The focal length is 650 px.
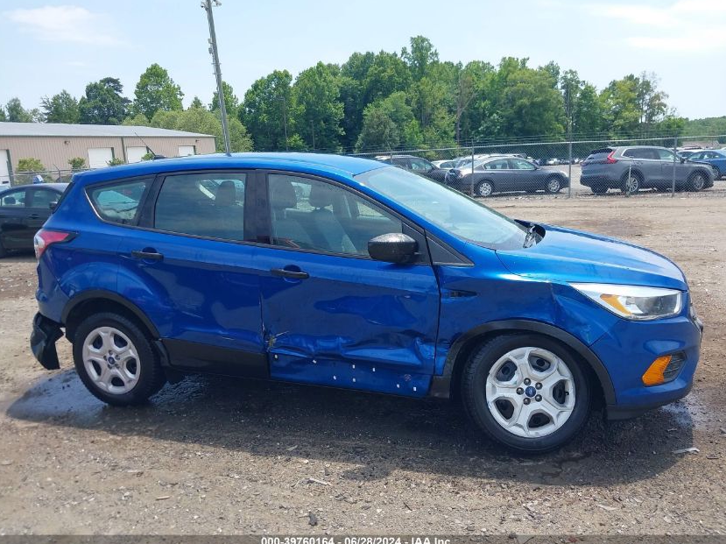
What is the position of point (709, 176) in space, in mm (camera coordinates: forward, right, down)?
(21989, 11625, -3200)

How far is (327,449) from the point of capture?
13.2 feet

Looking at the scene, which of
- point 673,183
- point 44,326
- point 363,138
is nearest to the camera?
point 44,326

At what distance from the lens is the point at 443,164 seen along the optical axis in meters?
27.7

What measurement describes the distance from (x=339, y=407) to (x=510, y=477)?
1.46 m

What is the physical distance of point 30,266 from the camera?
1144 cm

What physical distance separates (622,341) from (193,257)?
270cm

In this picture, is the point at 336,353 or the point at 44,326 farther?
the point at 44,326

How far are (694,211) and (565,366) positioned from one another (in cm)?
1446

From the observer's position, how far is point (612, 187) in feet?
71.5

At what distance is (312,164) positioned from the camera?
14.5 ft

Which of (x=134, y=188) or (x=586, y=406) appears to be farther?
(x=134, y=188)

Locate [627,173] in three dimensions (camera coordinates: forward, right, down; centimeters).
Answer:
(2150, 867, -322)

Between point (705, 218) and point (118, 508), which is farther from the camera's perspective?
point (705, 218)

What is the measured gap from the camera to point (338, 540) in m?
3.08

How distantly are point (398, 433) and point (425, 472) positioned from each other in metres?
0.56

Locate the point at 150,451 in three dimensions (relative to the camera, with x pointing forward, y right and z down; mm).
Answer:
(4104, -1335, 1127)

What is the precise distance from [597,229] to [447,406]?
9.81 metres

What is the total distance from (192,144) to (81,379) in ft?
192

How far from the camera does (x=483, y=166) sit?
75.2 feet

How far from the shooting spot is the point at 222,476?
12.2 ft

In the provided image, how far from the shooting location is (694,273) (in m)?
8.53

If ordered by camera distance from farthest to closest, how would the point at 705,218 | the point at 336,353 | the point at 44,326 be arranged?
the point at 705,218
the point at 44,326
the point at 336,353
